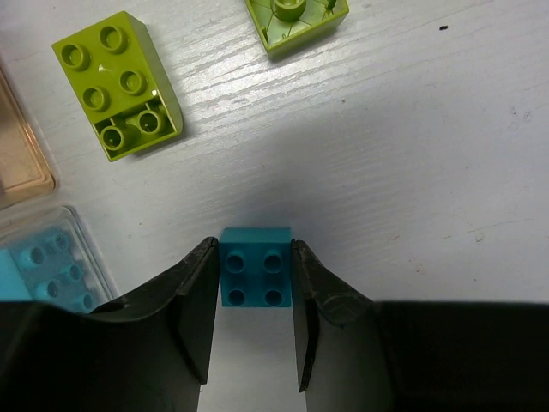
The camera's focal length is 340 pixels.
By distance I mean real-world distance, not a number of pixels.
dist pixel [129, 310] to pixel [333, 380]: 0.044 m
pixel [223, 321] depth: 0.175 m
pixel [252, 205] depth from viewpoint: 0.158 m
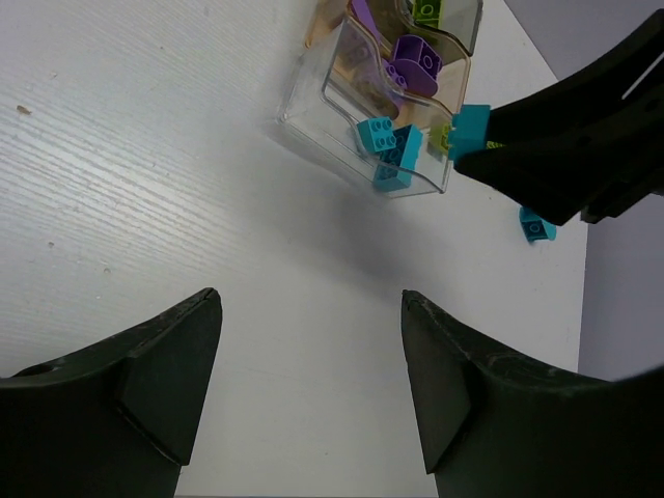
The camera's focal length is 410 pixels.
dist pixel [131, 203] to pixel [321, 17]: 0.240 m
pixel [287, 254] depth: 0.347 m
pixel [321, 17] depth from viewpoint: 0.366 m
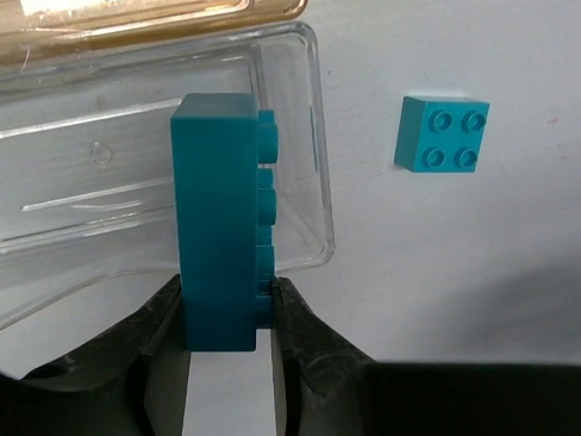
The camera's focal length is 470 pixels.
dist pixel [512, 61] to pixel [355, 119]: 0.079 m
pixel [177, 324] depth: 0.105 m
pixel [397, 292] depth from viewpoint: 0.262 m
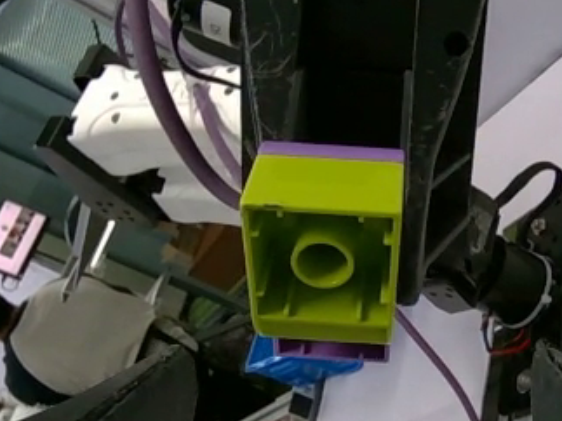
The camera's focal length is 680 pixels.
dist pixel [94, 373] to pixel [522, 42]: 1.814 m
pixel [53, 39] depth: 4.830 m
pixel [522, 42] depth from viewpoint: 0.717 m
